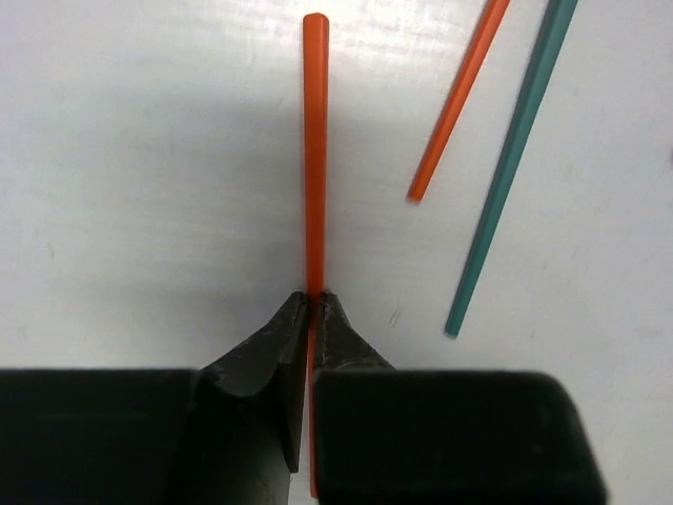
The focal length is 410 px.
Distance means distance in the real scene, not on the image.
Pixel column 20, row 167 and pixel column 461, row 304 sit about 15.5 cm from each other.
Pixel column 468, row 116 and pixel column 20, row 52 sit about 13.4 cm from each other.
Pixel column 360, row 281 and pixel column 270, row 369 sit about 7.4 cm from each other.
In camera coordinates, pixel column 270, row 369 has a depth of 7.9 cm.
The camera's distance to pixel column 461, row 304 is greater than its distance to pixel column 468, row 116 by 2.3 cm.
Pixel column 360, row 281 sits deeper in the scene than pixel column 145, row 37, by 3.1 cm.
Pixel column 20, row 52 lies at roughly 11.7 cm from the camera.
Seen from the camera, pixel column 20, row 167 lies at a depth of 12.9 cm.
